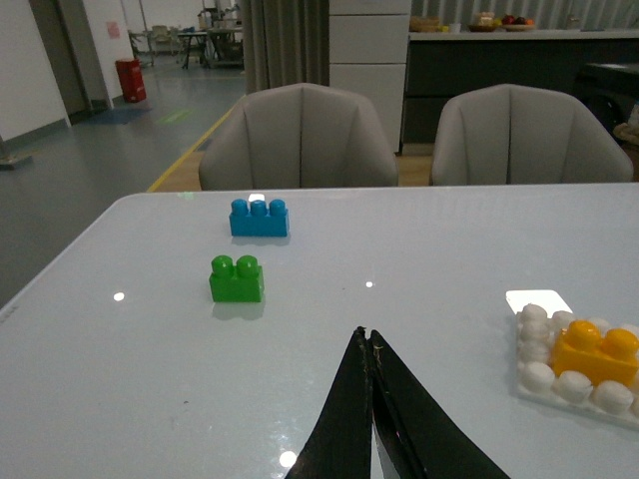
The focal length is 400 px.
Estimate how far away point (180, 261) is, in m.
0.62
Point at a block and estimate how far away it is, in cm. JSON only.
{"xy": [238, 283], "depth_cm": 51.0}
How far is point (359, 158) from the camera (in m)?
0.96
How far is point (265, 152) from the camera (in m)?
0.98
